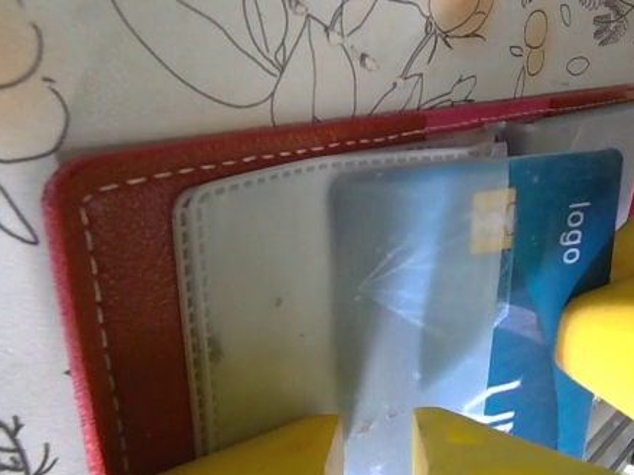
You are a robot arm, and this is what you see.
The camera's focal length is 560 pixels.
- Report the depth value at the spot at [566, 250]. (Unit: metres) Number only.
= 0.103
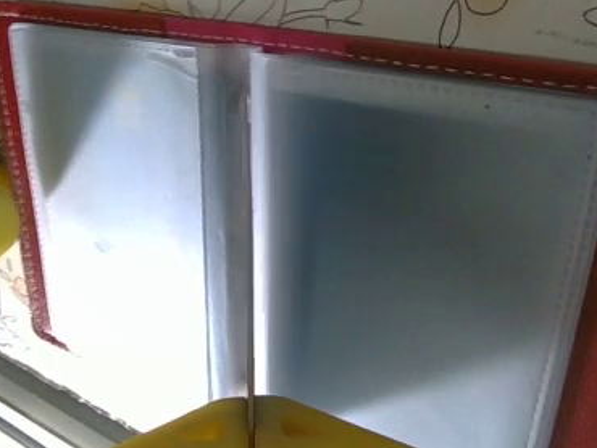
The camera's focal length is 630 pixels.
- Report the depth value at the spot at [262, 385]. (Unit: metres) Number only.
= 0.155
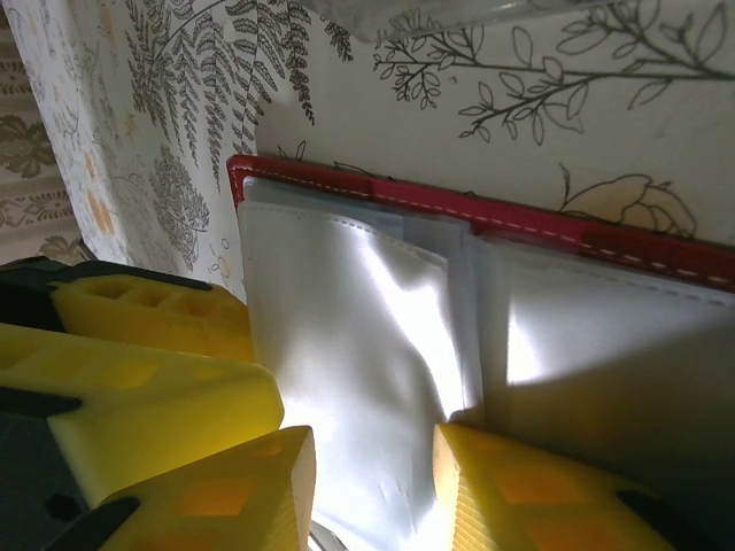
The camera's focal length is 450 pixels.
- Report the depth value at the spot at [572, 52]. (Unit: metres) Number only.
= 0.056
